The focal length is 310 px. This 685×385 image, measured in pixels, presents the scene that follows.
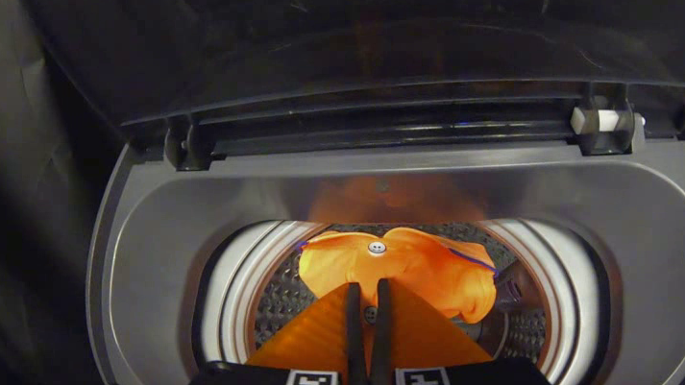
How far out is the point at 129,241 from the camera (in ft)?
0.56

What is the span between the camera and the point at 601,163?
108mm

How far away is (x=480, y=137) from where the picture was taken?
0.13 m

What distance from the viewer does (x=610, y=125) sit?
10.1cm

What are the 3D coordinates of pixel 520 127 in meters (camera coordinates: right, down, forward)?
(0.085, -0.034, 0.127)

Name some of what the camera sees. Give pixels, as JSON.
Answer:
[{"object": "grey top-loading washing machine", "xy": [159, 266]}]

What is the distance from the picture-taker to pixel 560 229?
0.16 m

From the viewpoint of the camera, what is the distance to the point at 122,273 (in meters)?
0.16

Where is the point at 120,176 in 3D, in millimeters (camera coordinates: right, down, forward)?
(-162, -7, 182)

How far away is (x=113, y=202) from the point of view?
175 millimetres

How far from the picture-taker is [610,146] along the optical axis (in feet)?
0.35
